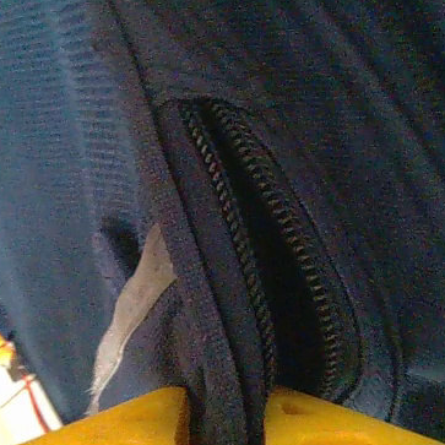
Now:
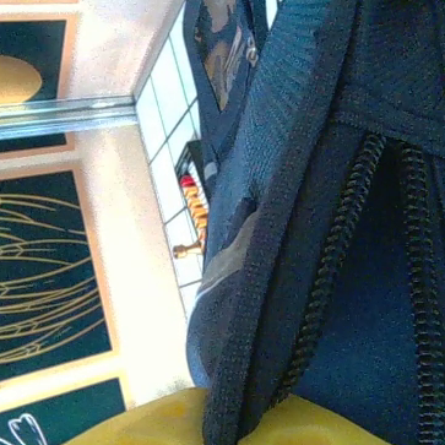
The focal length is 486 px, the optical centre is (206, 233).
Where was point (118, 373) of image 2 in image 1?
out of view
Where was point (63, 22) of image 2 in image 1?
out of view
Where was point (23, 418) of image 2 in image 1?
out of view
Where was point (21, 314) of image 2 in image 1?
out of view
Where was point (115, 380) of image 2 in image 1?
out of view
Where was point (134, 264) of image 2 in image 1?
out of view
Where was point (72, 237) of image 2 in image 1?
out of view
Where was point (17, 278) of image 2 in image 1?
out of view
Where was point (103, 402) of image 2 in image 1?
out of view
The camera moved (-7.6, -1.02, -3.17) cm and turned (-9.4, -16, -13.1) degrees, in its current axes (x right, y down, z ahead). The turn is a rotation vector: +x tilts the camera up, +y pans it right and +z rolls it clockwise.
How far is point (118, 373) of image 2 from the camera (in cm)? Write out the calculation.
Match in image 1: out of view, so can't triangulate
Depth: about 77.4 cm
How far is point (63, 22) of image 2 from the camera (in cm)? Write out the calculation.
Match in image 1: out of view, so can't triangulate
Depth: about 59.2 cm
